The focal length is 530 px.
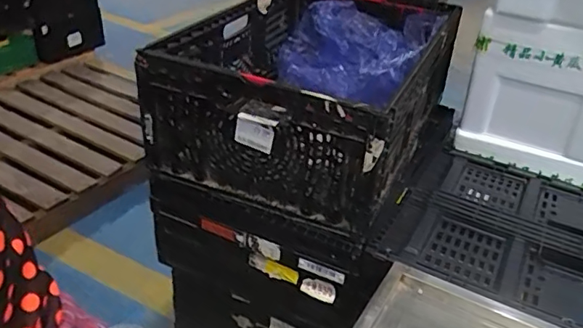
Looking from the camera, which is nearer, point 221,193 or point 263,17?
point 221,193

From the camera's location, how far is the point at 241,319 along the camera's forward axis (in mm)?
1020

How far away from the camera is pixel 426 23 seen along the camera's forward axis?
110.5 centimetres

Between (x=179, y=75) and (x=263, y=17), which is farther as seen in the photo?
(x=263, y=17)

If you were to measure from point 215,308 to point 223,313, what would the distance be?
0.77 inches

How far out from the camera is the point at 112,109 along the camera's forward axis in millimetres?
2811

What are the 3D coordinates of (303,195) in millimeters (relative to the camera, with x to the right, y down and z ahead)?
(19, 48, 804)

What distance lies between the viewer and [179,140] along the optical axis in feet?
2.864

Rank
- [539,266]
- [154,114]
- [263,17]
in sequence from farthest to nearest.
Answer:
[263,17] > [154,114] > [539,266]

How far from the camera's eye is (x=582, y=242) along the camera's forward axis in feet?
2.684

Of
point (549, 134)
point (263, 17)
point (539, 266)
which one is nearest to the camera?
point (539, 266)

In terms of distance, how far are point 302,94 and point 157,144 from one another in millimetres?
298

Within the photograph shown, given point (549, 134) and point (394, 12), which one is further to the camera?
point (394, 12)

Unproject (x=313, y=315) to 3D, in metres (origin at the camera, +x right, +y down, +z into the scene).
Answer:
(0.037, 0.257, 0.887)

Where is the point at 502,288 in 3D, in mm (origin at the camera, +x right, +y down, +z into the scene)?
(305, 180, 740)

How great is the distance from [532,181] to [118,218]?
1.709m

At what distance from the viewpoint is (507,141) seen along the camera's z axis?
997 millimetres

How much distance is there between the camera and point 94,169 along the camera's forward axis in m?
2.282

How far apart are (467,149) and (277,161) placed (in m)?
0.447

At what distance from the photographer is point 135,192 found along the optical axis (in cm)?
222.5

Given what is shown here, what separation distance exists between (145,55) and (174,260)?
1.261ft

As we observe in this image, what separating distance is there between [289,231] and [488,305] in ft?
1.030

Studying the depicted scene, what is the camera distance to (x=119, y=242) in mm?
2187
